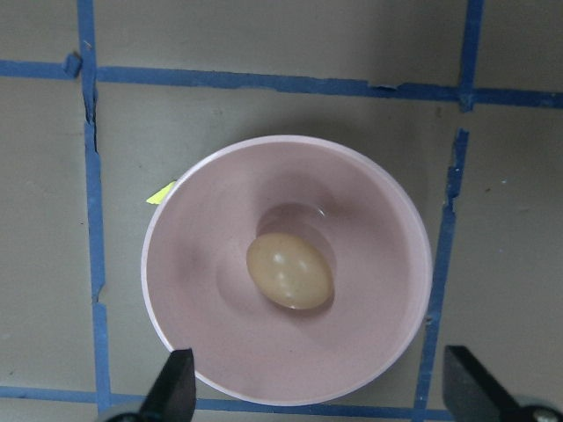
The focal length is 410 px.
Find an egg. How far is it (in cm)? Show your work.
Pixel: (288, 268)
Opposite edges: (256, 238), (322, 304)
Span in the image = sqrt((322 - 256)^2 + (304 - 238)^2) = 93 px
Real span ≈ 5.7 cm
Distance = focal length * real span / span in the image = 410 * 5.7 / 93 = 25.1 cm
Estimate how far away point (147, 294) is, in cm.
21.2
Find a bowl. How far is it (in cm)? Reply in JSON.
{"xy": [262, 352], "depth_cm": 25.4}
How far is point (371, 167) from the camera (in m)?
0.195
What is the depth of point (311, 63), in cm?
25.3
